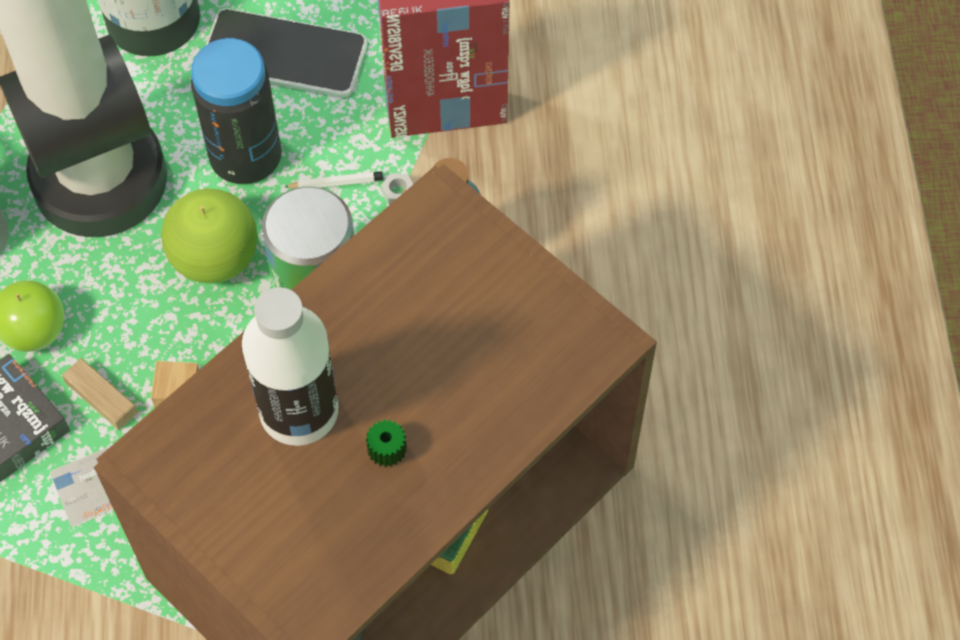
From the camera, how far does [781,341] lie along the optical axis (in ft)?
5.236

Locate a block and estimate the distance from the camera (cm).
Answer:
(100, 394), 155.3 cm

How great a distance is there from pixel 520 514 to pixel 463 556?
5.8 cm

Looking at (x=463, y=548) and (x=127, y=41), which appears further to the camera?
(x=127, y=41)

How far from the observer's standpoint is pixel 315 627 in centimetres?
124.3

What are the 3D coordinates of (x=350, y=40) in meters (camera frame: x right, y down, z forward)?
(-0.119, -0.256, 1.729)

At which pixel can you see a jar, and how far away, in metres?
(236, 111), 1.560 metres

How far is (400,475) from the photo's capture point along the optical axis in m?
1.292

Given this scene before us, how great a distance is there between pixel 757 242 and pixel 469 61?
0.296 metres

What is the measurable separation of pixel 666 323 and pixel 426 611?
0.328 m

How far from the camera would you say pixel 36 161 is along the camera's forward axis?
1527 mm

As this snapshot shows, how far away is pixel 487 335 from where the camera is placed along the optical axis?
134.2cm

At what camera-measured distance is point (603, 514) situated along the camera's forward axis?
5.001ft

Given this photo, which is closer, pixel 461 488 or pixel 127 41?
pixel 461 488

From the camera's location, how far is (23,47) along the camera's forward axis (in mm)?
1437

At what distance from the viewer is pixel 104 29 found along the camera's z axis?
1745 mm

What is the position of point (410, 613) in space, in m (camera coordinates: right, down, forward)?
(-0.054, 0.230, 1.474)

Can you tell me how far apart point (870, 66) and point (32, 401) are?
31.66 inches

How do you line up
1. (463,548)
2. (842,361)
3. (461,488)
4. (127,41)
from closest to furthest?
(461,488), (463,548), (842,361), (127,41)
